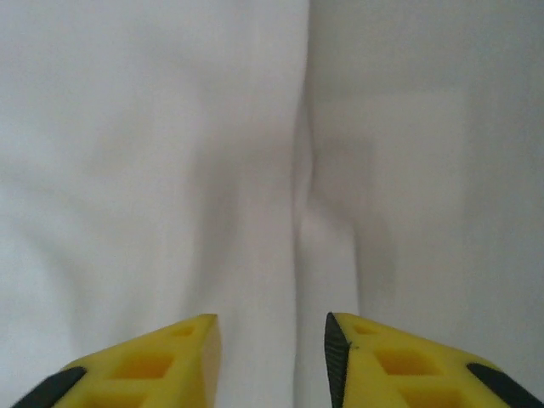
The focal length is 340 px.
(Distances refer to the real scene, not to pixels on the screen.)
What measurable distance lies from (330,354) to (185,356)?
4.1 centimetres

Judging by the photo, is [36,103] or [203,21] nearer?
[203,21]

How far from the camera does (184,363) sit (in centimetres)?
6.5

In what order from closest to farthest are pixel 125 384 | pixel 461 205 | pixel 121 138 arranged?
pixel 125 384 < pixel 461 205 < pixel 121 138

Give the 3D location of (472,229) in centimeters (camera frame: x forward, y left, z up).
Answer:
(13.4, -8.3, -1.0)

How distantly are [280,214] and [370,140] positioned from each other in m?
0.05

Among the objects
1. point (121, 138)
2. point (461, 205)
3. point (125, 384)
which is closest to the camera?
point (125, 384)

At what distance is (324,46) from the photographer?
13.7 centimetres

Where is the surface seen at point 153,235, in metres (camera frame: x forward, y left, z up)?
(0.164, 0.056, -0.015)

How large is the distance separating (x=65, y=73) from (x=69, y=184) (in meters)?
0.06

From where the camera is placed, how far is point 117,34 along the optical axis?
154mm

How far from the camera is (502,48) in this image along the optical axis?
0.408ft

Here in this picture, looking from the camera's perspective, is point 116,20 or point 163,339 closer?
point 163,339

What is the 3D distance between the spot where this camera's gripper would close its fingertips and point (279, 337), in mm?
70

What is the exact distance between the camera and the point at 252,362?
162 mm

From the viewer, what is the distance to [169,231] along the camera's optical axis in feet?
0.53

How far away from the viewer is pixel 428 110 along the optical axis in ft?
0.43

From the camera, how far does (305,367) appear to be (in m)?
0.16

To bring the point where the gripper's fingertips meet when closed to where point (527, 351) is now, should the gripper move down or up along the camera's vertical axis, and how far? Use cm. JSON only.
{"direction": "down", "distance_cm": 2.5}

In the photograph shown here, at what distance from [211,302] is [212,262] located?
0.066 feet

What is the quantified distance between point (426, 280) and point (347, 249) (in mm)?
35

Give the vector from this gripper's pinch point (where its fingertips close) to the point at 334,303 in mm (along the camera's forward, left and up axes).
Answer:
(57, -28, -9)

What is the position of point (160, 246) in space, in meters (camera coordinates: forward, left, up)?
(0.164, 0.053, -0.020)

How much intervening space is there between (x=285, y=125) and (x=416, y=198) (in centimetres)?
6.3

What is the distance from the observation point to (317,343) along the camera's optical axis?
0.15m

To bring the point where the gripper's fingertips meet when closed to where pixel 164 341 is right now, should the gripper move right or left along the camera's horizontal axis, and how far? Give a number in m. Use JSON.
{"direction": "left", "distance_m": 0.025}
